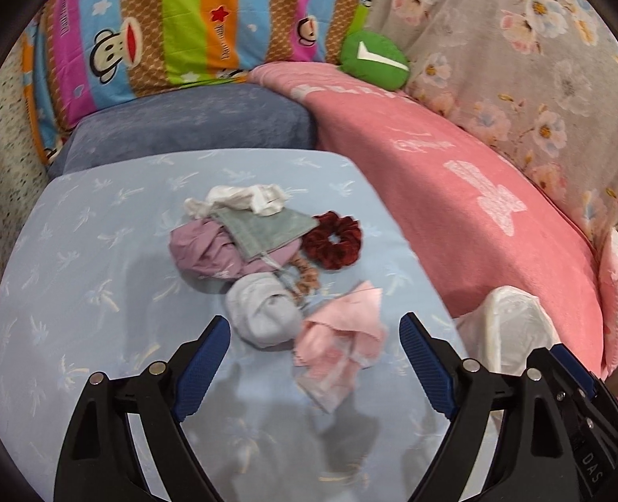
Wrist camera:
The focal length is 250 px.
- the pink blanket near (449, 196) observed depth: 39.3cm
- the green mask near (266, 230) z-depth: 24.4cm
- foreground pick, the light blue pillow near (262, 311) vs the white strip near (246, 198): The light blue pillow
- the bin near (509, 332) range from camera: 33.3cm
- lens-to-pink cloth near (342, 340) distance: 20.7cm
